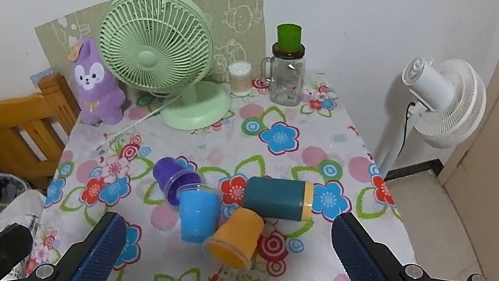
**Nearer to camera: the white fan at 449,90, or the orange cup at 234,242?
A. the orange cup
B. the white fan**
A

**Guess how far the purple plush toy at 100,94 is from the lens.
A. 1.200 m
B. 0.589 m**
B

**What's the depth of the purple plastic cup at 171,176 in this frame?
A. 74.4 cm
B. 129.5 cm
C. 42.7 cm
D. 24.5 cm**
C

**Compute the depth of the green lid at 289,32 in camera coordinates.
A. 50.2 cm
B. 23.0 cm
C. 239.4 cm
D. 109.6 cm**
A

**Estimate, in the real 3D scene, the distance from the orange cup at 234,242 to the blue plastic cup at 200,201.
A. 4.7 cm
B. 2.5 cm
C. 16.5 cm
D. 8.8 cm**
D

